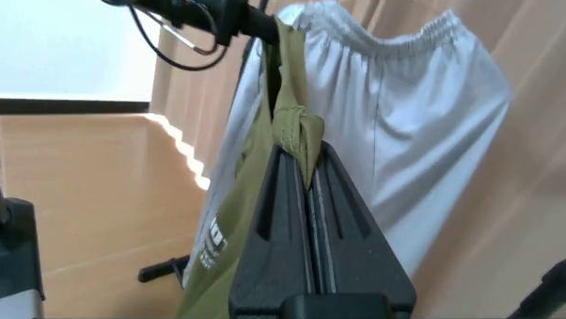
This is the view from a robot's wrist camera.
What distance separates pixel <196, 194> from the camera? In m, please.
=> 1.454
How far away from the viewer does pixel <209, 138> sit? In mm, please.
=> 1461
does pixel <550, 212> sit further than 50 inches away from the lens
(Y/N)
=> N.
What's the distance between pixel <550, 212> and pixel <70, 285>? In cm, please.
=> 125.6
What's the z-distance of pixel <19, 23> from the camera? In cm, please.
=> 141.7
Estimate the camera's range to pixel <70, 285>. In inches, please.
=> 37.3
